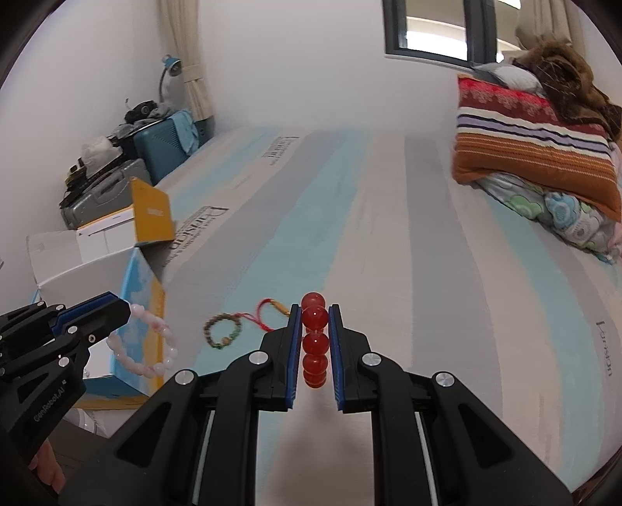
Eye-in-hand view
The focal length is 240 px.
Input: Let me know the depth of point [161, 421]. (Unit: centimetres)
Output: 4.6 centimeters
Input: Distance of point [343, 416] from the lens, in centimetres?
Output: 23.8 centimeters
Input: Camera-wise, the box at [137, 280] or point [389, 370], which is closer?
Output: point [389, 370]
Input: Less than 200 centimeters between the lens and point [409, 129]?
Output: yep
Input: Please estimate how far point [161, 421] lies from the box at [137, 280]. (Unit: centimetres)
Output: 33.9 centimeters
Input: Seen from the camera, which is farther off, point [383, 271] or point [355, 245]?
Output: point [355, 245]
